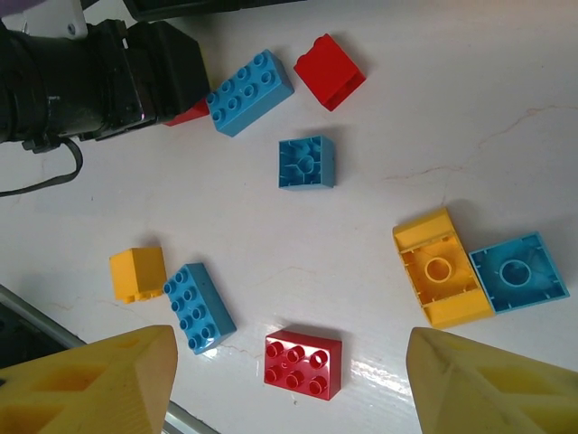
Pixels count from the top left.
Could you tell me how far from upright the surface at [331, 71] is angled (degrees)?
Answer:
90 degrees
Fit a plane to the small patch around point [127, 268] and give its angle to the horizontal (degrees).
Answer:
2 degrees
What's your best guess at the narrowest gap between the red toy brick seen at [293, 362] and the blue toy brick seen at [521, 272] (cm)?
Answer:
9.1 cm
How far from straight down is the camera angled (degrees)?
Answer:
30 degrees
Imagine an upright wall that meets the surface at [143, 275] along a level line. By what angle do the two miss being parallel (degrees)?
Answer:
2 degrees
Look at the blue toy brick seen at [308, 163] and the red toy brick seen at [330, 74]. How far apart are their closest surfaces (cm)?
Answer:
2.1 cm
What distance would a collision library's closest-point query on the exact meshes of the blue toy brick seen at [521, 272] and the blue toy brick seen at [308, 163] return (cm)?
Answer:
8.9 cm
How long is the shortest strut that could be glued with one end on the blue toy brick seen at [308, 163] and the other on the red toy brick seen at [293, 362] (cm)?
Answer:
9.5 cm
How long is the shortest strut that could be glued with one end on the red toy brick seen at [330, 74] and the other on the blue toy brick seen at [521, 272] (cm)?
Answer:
12.4 cm
